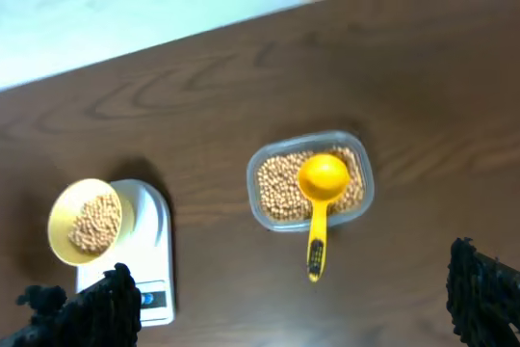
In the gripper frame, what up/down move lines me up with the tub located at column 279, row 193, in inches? down: 5 in
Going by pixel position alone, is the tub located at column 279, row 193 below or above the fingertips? above
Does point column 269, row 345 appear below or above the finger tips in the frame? below
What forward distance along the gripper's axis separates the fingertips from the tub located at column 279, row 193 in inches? 12 in
